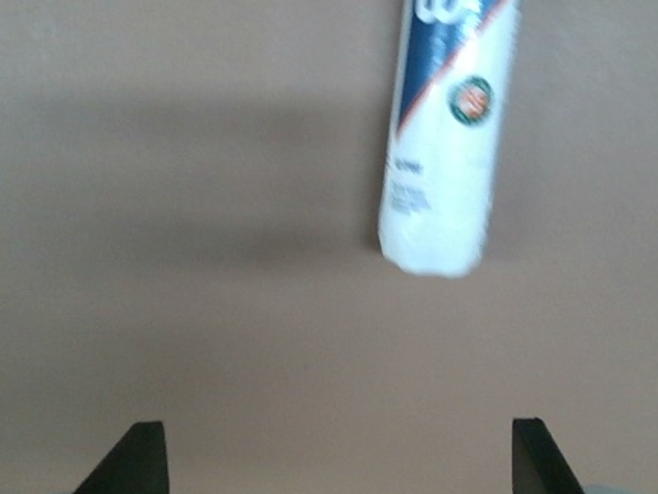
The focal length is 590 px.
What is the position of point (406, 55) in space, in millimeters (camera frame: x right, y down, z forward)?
(48, -119, 356)

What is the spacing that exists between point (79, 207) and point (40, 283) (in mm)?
72

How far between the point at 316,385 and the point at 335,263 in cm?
10.5

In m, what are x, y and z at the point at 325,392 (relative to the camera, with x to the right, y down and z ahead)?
(-0.001, 0.118, 0.487)

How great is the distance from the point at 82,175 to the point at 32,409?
207mm

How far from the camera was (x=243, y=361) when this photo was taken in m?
0.48

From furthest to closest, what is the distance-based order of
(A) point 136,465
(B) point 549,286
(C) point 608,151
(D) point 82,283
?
1. (D) point 82,283
2. (B) point 549,286
3. (C) point 608,151
4. (A) point 136,465

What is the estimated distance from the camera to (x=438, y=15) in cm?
33.5

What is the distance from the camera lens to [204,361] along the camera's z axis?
0.49 metres

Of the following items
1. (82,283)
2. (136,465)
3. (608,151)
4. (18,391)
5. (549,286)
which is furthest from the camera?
(18,391)

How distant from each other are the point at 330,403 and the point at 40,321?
24.2cm

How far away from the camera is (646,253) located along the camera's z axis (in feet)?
1.41

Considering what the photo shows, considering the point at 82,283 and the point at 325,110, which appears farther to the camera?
the point at 82,283

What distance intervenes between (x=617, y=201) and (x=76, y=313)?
0.43m

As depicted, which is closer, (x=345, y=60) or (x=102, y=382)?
(x=345, y=60)

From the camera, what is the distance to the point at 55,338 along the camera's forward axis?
0.49 metres

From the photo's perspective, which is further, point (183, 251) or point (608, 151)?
point (183, 251)

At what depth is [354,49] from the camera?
1.347 feet

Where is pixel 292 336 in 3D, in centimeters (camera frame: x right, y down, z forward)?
(-2.8, 7.1, 47.6)

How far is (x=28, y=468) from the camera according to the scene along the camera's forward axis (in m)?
0.53

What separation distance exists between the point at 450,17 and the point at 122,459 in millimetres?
292

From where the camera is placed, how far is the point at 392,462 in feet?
1.64

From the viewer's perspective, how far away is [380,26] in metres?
0.41
